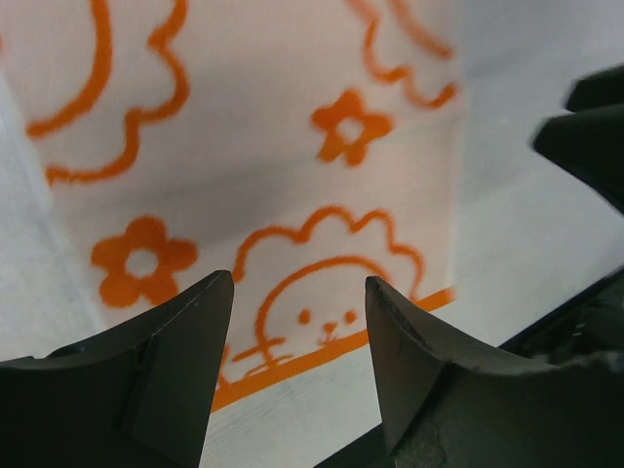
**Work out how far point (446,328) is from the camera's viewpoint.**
9.2cm

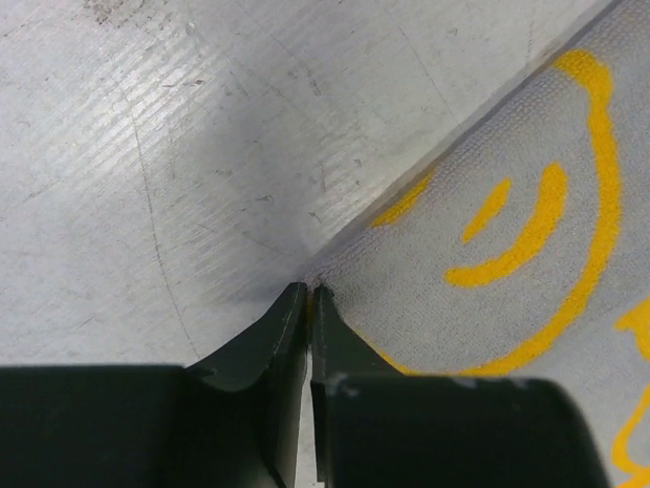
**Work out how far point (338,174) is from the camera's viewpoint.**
13.6cm

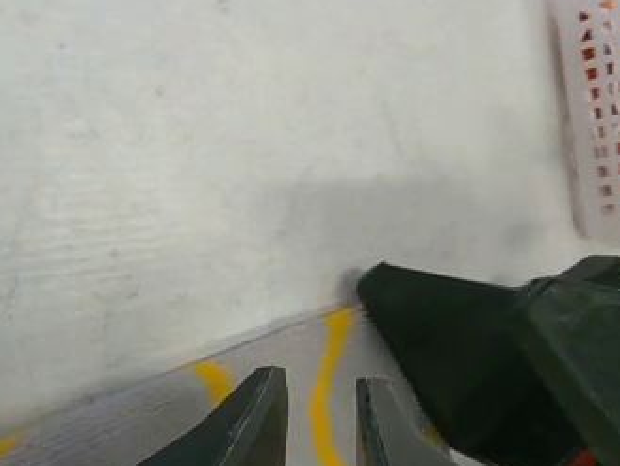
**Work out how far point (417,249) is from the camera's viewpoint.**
28.8cm

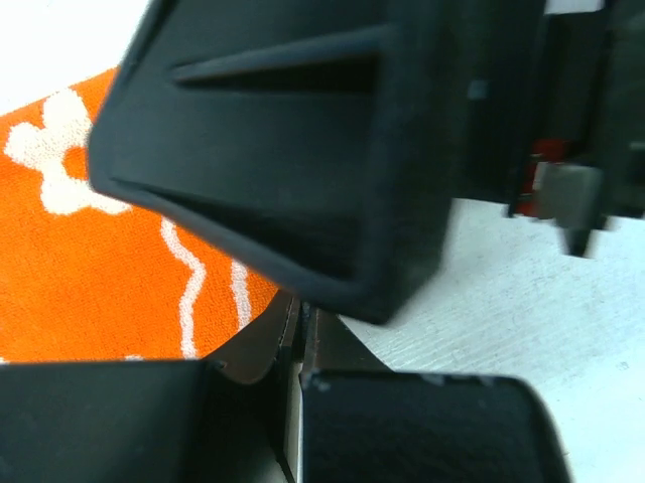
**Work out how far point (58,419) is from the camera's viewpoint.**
3.0cm

